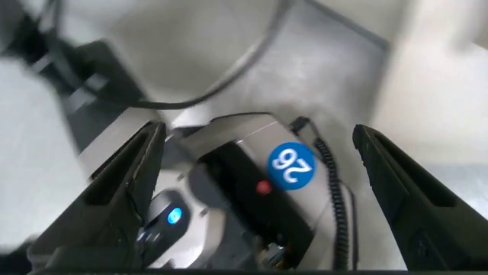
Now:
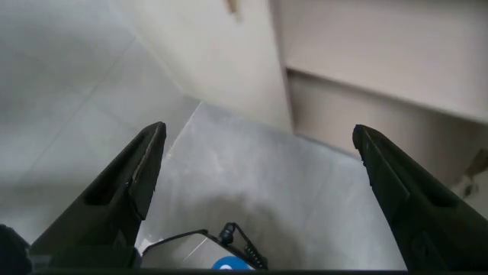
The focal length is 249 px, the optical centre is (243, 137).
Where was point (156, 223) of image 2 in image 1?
[223, 111]
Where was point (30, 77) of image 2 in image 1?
out of view
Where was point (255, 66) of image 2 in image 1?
out of view
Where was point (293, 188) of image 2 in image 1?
[377, 112]
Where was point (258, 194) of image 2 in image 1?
[336, 108]
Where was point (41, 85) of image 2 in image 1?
out of view
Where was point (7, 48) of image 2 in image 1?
out of view
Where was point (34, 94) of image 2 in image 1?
out of view
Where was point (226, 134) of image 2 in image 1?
[318, 40]
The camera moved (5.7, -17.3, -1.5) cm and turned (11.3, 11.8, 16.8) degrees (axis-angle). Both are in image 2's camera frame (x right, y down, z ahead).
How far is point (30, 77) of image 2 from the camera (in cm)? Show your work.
In image 1: out of view, so can't triangulate
Depth by eye ≈ 49.1 cm
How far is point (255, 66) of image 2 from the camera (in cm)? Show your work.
In image 1: out of view, so can't triangulate
Depth by eye ≈ 42.9 cm
